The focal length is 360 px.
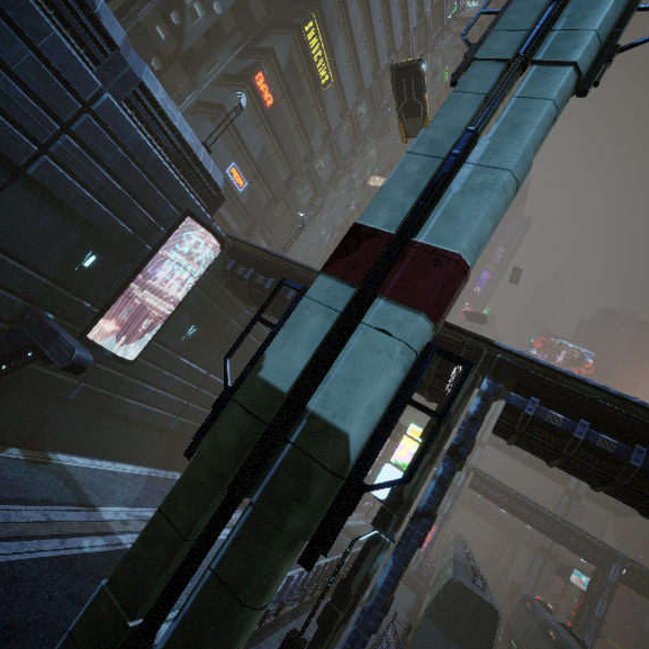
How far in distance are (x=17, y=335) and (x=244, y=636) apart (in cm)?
1207

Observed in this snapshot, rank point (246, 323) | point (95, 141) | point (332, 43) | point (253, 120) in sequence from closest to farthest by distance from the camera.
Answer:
point (95, 141), point (246, 323), point (253, 120), point (332, 43)

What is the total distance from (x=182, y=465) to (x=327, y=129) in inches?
1236

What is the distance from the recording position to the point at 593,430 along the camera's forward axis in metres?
10.0

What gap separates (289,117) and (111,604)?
3325 centimetres

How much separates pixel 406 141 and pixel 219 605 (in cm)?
2283

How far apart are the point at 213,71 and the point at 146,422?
2493cm

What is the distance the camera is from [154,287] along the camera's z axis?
1598 cm

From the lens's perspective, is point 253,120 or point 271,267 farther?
point 253,120

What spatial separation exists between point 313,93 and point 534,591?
215ft

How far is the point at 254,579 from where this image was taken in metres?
4.31

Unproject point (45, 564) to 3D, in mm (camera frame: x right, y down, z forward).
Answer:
(-7452, 6418, 9533)

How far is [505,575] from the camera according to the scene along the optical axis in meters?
69.8

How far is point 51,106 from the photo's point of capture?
10769mm

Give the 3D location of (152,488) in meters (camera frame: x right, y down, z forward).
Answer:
(-8.41, 8.06, 17.49)

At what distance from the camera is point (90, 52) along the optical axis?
37.6ft

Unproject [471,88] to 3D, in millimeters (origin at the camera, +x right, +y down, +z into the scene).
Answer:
(2863, -4571, 7071)

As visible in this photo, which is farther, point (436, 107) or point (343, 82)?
point (436, 107)

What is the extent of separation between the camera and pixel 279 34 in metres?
28.3

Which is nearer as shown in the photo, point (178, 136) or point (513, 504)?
point (178, 136)

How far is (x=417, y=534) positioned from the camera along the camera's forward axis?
1016 centimetres

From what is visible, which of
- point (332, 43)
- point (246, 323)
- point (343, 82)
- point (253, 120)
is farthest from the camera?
point (343, 82)

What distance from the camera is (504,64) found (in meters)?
7.09
